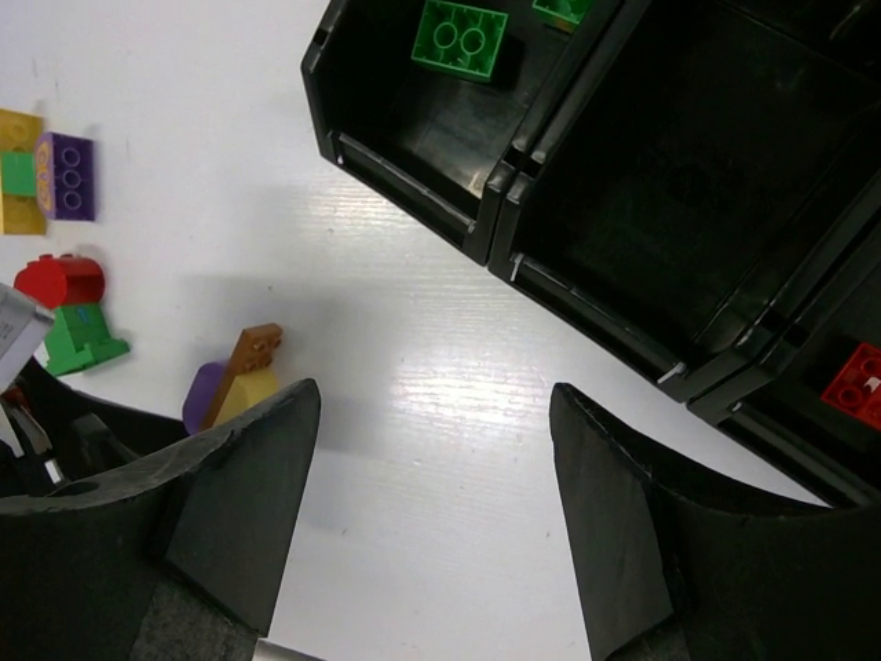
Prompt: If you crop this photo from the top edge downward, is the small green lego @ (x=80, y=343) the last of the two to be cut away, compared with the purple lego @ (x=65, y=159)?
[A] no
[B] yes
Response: B

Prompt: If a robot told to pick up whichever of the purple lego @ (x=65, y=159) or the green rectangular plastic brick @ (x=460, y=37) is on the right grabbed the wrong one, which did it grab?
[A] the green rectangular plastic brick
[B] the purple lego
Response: B

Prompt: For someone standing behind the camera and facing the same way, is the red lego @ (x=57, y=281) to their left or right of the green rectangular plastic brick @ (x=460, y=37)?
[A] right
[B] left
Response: B

